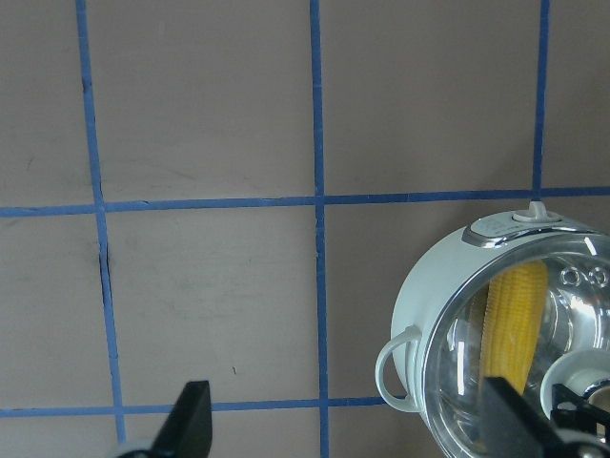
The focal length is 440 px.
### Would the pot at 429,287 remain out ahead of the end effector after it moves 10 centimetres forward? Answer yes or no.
Yes

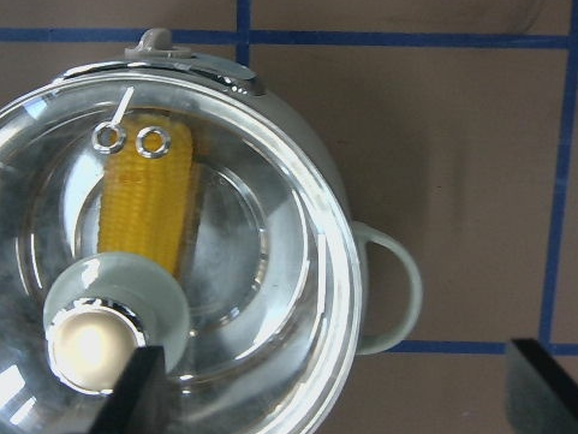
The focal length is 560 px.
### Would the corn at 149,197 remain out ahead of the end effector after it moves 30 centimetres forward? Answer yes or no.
No

